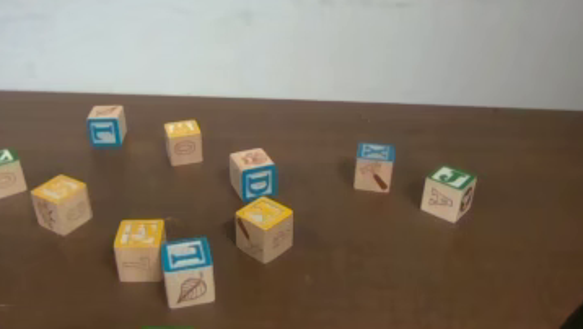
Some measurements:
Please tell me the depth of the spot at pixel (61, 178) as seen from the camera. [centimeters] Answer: 40.6 cm
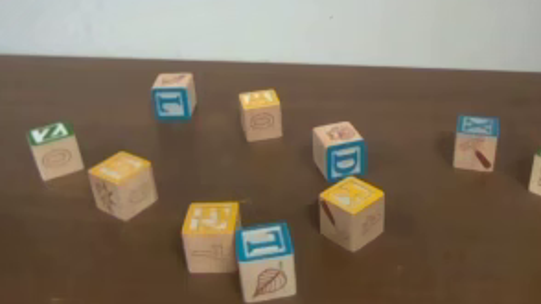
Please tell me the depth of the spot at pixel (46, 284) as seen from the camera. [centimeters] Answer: 37.3 cm
